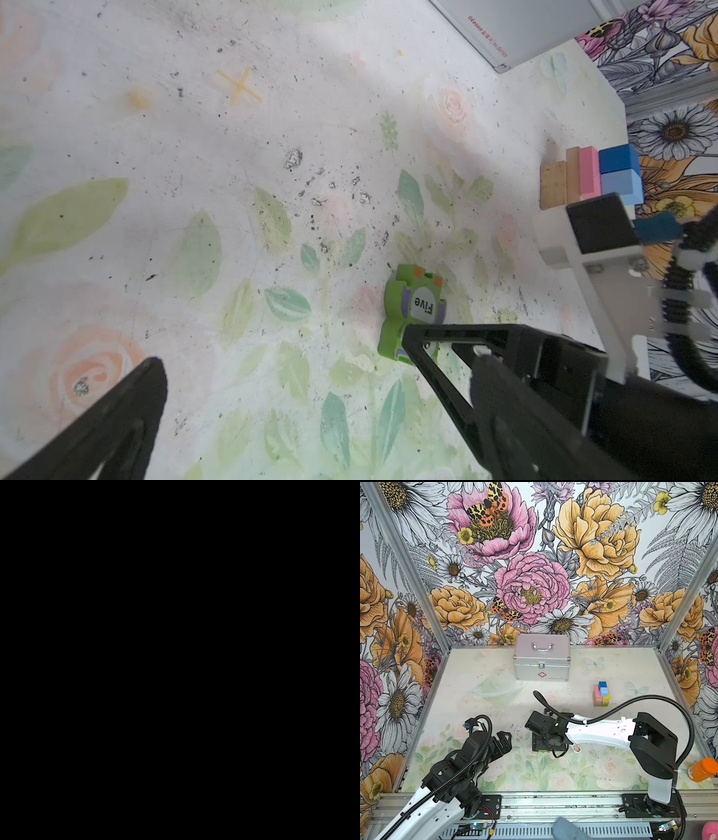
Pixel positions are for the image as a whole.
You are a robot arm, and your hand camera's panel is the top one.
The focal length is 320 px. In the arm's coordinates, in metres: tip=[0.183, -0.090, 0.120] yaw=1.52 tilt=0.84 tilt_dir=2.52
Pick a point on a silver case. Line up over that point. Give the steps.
Silver case: pixel (552, 9)
Where the gripper would land: (219, 325)
Gap right in the image ~ 0.300 m
Gap up in the image ~ 0.274 m
Image right, in the arm's axes = (cos(yaw), sin(yaw)) = (cos(1.52), sin(1.52)) = (0.051, 0.999)
Image up, in the arm's axes = (-sin(yaw), cos(yaw)) = (-0.999, 0.051)
Move = gap right * image right + gap up * image up = 0.300 * (0.051, 0.999) + 0.274 * (-0.999, 0.051) = (-0.258, 0.314) m
New position = tip + move = (0.183, -0.090) + (-0.258, 0.314) = (-0.075, 0.224) m
Length of the move = sqrt((-0.258)**2 + 0.314**2) = 0.406 m
Lined up already (within 0.02 m)? 0.406 >= 0.02, so no
